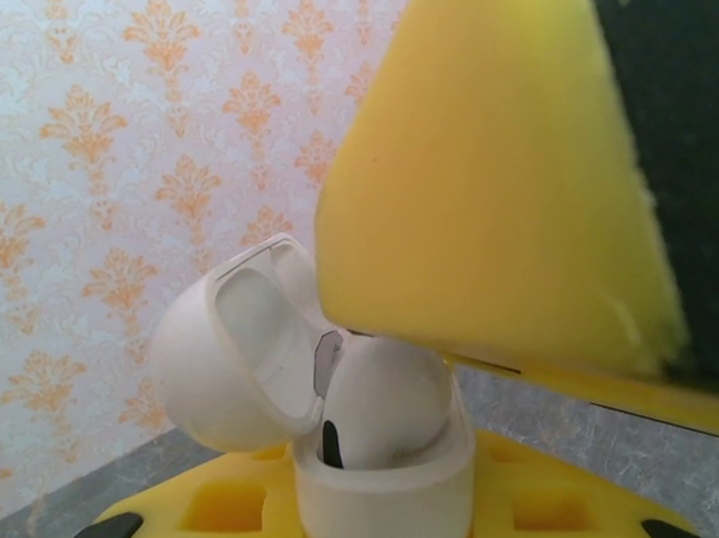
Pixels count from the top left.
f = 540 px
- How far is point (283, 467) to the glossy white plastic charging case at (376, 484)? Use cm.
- 2.3 cm
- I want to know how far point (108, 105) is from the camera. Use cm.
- 40.6 cm
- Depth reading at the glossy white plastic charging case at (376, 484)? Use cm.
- 5.3 cm
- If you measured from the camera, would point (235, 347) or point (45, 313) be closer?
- point (235, 347)
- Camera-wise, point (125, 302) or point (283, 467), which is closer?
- point (283, 467)
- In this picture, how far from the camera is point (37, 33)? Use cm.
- 36.4 cm
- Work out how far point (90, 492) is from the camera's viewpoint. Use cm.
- 45.1 cm
